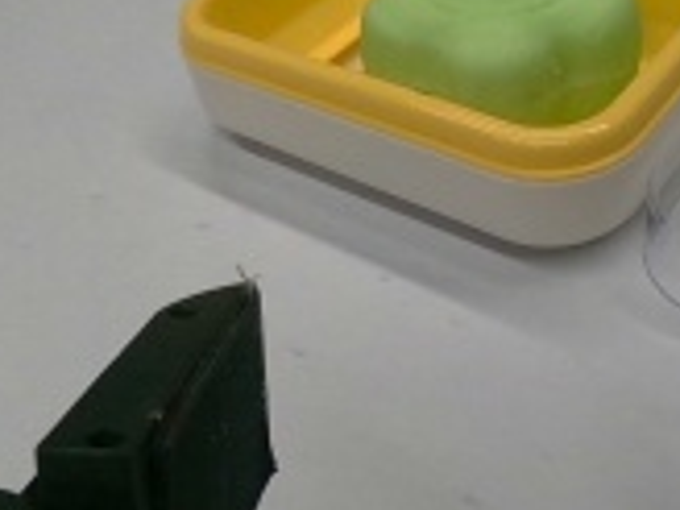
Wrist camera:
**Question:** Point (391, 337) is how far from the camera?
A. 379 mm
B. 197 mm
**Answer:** B. 197 mm

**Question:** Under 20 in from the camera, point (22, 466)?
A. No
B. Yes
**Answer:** B. Yes

